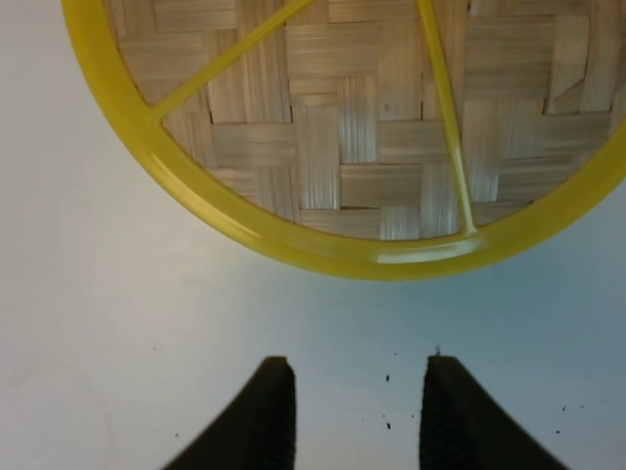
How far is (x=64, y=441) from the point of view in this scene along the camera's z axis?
0.800 feet

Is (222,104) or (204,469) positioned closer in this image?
(204,469)

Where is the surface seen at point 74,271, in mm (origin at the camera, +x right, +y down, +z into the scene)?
(-86, 13, 238)

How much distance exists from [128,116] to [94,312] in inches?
2.91

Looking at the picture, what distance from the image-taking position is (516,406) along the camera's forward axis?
0.243 m

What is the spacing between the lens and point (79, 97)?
23.3cm

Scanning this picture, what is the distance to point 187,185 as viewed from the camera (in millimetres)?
217

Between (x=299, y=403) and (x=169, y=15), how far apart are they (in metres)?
0.144

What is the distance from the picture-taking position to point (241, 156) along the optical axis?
215mm

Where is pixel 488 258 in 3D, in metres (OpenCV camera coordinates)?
(0.062, 0.008, 0.222)

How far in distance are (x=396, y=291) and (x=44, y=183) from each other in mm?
133

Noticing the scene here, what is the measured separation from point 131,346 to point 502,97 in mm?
159

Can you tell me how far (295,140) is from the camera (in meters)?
0.212

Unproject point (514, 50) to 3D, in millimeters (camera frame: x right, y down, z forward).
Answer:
(65, -60, 207)

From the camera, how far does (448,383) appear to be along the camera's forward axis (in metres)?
0.101

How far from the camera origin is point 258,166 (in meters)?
0.215

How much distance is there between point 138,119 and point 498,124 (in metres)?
0.119

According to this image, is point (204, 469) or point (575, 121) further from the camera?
point (575, 121)

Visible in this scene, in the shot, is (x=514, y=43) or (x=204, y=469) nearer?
(x=204, y=469)

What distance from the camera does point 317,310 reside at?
24.0cm

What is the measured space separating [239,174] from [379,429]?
4.34 inches
